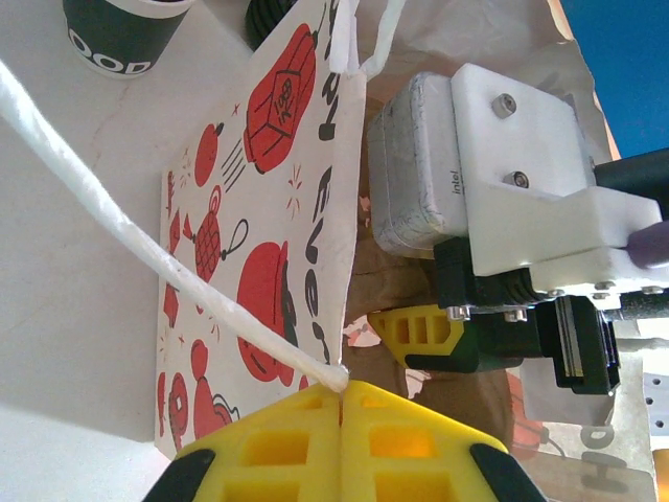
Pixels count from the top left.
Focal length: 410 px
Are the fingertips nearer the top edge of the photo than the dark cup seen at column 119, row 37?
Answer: no
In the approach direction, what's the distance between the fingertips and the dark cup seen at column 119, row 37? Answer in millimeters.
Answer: 237 mm
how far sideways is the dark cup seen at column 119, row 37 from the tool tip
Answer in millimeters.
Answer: 147 mm to the left
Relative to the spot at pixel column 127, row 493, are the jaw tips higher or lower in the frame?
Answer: higher
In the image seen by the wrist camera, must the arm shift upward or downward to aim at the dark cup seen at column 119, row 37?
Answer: up
